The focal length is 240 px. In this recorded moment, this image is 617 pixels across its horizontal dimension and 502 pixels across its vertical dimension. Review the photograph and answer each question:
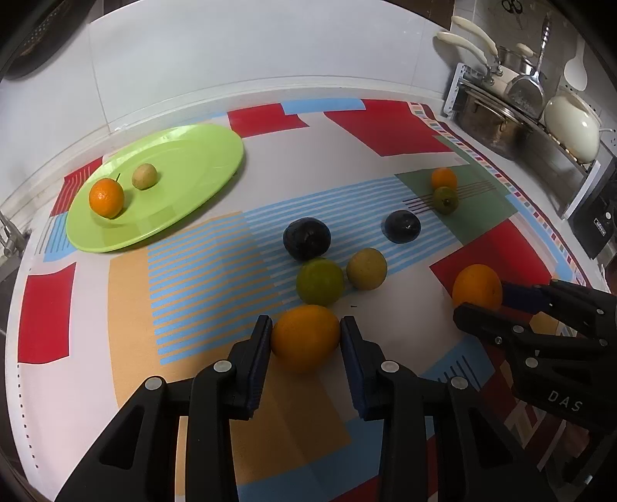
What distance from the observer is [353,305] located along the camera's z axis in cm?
14.3

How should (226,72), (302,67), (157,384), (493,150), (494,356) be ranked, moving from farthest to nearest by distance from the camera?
(493,150), (302,67), (226,72), (494,356), (157,384)

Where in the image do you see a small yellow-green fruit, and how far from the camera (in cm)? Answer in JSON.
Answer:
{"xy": [144, 176], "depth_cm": 18.1}

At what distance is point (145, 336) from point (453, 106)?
69.7 centimetres

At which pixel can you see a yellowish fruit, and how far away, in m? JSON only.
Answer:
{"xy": [366, 268], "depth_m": 0.136}

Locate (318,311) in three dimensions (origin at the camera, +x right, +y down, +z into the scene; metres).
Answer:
(0.006, 0.023, 0.109)

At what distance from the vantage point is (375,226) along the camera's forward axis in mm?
185

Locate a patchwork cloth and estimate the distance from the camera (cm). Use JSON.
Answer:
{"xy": [386, 128], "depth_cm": 31.7}

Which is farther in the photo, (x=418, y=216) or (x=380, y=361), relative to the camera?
(x=418, y=216)

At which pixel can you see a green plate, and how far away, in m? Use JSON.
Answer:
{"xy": [185, 162], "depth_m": 0.221}

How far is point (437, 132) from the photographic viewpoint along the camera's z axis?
1.153 ft

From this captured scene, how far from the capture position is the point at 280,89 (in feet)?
0.969

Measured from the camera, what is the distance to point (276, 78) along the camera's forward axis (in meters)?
0.290

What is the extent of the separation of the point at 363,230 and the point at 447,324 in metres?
0.095

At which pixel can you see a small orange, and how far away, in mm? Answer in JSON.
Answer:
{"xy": [305, 340], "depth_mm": 98}

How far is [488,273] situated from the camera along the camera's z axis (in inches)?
4.82

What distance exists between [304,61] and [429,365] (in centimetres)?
42.3

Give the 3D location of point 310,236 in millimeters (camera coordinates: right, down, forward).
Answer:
(3, -16, 144)

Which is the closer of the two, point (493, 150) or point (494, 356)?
point (494, 356)

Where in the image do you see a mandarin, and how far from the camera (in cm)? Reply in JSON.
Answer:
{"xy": [106, 197], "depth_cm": 14.9}

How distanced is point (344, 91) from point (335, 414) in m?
0.447

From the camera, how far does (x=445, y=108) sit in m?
0.421

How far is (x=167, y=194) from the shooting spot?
0.191 metres
